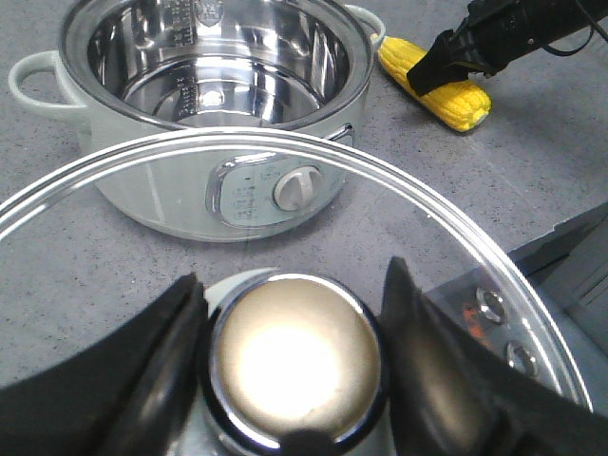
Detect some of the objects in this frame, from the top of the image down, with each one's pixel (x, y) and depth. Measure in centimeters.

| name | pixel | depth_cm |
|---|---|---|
| gray electric cooking pot | [124, 70] | 42.7 |
| yellow corn cob | [462, 105] | 51.2 |

